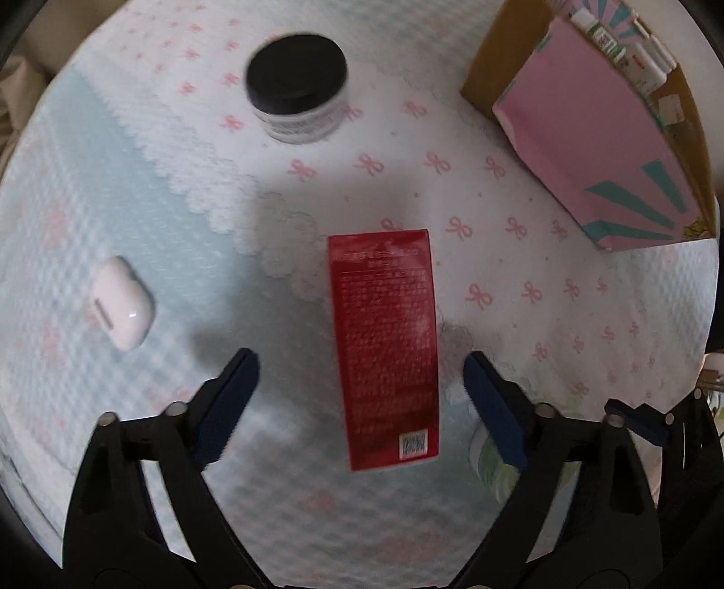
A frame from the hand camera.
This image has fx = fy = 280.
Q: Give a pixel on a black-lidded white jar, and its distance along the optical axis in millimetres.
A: (297,89), 111 mm
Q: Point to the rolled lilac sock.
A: I can't see the rolled lilac sock here.
